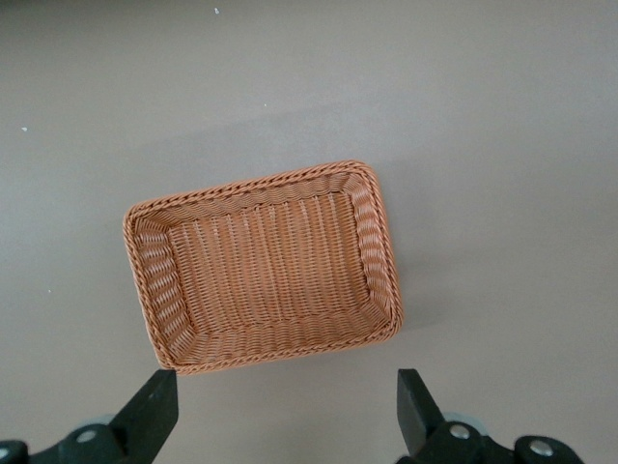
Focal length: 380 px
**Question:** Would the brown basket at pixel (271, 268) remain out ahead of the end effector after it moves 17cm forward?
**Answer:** yes

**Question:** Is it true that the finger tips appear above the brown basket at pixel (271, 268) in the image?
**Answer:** No.

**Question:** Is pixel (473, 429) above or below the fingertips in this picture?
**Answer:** Pixel (473, 429) appears below the fingertips in the picture.

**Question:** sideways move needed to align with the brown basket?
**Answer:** Best guess: 4.9cm to the left.

